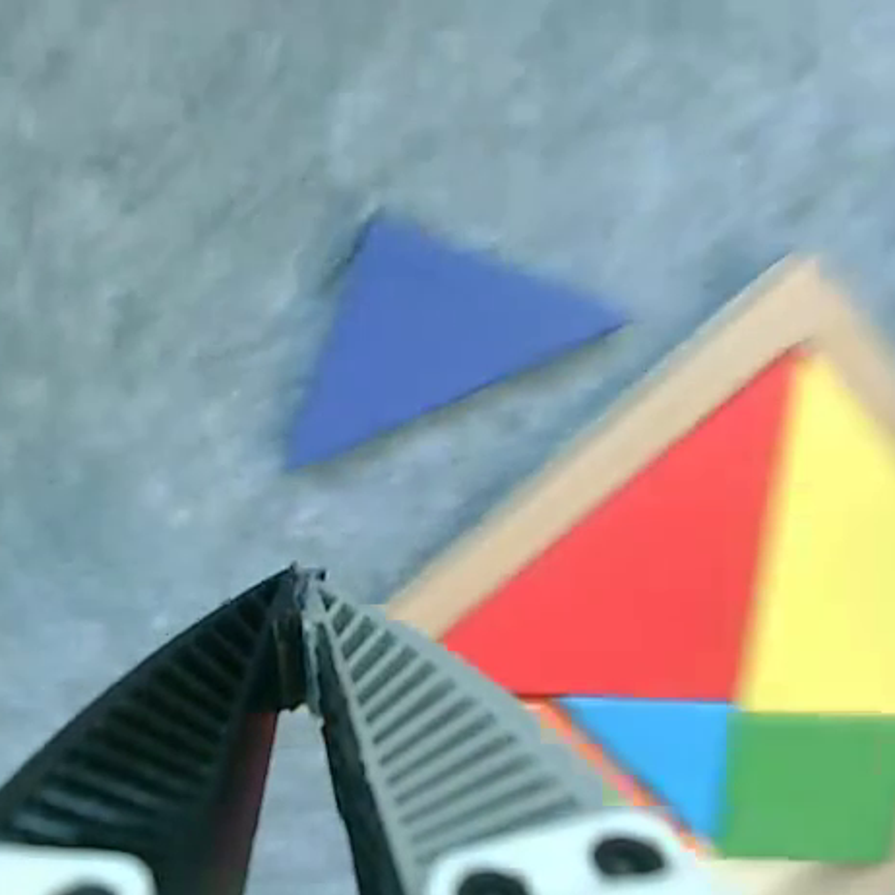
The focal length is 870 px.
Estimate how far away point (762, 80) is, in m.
0.140
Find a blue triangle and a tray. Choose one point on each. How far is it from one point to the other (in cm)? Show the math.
Blue triangle: pixel (423, 330), depth: about 15.6 cm
Tray: pixel (646, 415), depth: about 15.0 cm
Offset across the image: about 4.1 cm
Depth offset = 15.6 - 15.0 = 0.6 cm
Straight-line distance = sqrt(offset across the image^2 + depth offset^2) = sqrt(4.1^2 + 0.6^2) = 4.1 cm
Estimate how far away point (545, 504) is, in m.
0.157
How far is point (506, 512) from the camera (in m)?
0.161
